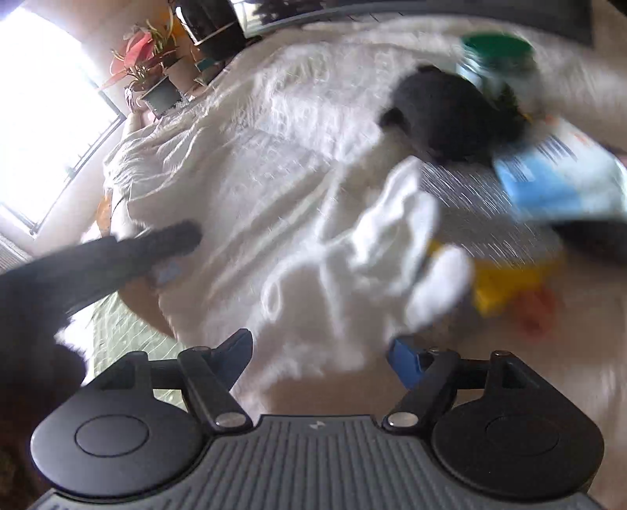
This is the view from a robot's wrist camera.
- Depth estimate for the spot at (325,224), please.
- 22.5 centimeters
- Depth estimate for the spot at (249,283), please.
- 23.3 centimeters
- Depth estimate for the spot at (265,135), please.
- 35.0 centimeters
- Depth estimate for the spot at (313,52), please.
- 30.8 centimeters
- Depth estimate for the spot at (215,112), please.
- 40.9 centimeters
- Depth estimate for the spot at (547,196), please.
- 11.7 centimeters
